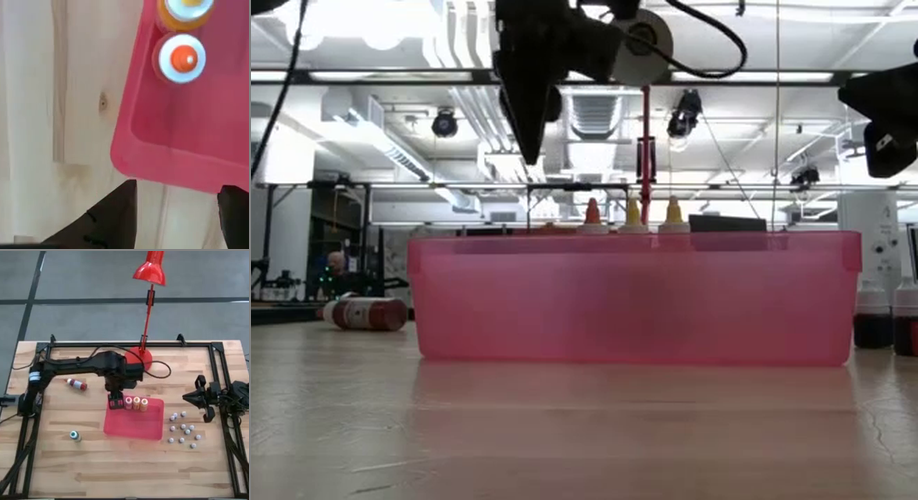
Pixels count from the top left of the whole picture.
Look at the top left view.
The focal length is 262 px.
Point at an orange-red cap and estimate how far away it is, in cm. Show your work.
Pixel: (179, 60)
Endpoints: (184, 45), (184, 71)
Size in the image = 71 − 45 = 26 px
Actual size ≈ 1.4 cm
Distance from the camera = focal length × actual size / size in the image = 262 × 1.4 / 26 = 14.1 cm
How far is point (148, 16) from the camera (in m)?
0.229
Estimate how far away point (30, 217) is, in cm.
29.0
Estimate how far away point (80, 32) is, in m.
0.231
